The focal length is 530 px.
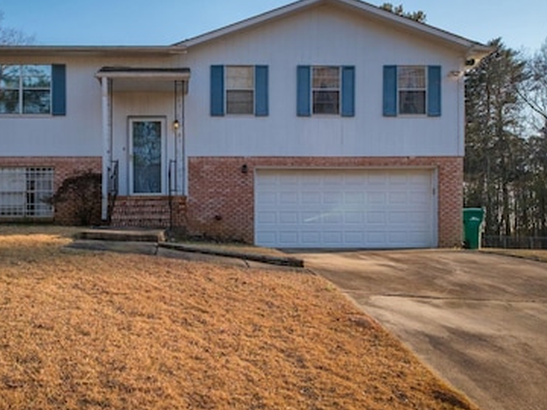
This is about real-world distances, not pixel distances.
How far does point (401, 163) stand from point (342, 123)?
76.9 inches

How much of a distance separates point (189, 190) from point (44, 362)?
10985 millimetres

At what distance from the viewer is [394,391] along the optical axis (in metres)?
4.14

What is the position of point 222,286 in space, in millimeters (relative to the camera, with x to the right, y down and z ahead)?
(-661, 1045, 6750)

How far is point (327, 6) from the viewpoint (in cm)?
1531

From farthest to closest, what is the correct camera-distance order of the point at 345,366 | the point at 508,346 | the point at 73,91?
the point at 73,91 → the point at 508,346 → the point at 345,366

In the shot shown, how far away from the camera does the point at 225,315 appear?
553cm

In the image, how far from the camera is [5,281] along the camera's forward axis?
5425mm

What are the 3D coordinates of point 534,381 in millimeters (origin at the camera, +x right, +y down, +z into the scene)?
(2241, 1555, 4891)

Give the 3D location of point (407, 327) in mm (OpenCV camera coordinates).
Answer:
(1519, 1418, 6305)

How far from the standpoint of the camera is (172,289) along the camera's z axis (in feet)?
20.3

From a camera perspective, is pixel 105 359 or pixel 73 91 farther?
pixel 73 91

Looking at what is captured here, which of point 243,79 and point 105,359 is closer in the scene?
point 105,359

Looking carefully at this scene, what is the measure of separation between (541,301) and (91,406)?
7.15m

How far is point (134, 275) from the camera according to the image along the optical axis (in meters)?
6.52

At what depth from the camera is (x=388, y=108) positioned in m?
15.4

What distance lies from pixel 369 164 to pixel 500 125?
19044mm

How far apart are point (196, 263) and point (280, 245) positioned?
6.92 meters

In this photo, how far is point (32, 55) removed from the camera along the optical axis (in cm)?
1394

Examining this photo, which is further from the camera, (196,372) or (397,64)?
(397,64)

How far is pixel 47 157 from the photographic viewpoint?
1393cm

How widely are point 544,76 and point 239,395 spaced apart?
105 feet

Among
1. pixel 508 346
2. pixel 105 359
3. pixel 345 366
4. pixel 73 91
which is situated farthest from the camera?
pixel 73 91
